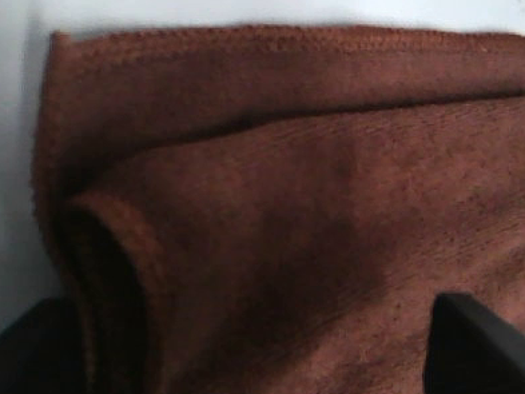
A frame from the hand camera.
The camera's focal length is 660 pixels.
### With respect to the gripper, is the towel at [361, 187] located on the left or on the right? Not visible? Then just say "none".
Right.

